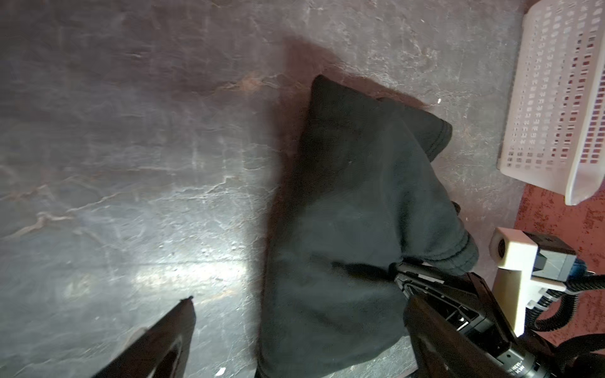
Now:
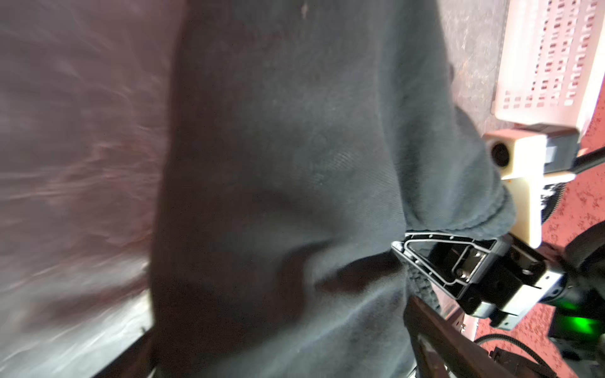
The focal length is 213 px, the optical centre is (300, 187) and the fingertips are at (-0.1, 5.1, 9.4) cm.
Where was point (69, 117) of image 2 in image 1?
[217, 162]
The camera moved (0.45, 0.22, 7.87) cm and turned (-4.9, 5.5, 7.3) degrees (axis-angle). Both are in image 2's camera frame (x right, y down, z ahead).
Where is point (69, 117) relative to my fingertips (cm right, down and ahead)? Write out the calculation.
Match in image 1: (217, 162)
Lens distortion: small
With the camera's turn undone = (217, 162) rotated by (4.9, -5.5, -7.3) degrees = (187, 155)
Shift in x = 187 − 69 = 118 px
Pixels from centre = 187 − 300 = -113 px
Depth = (focal length × move right − pixels from centre × move ahead) / shift = (213 × 0.45 − (-113) × 7.87) / 118 = (95.85 − (-889.31)) / 118 = 985.16 / 118 = 8.3 cm
Right of the camera = (x − centre x) × depth / focal length = (69 − 300) × 8.3 / 213 = -9.0 cm
Down from the camera = (y − centre y) × depth / focal length = (117 − 187) × 8.3 / 213 = -2.7 cm
From the fingertips = (right, down, depth) − fingertips = (-9.0, -2.7, 8.3) − (-0.1, 5.1, 9.4) = (-8.9, -7.8, -1.1) cm
Between the fingers? no
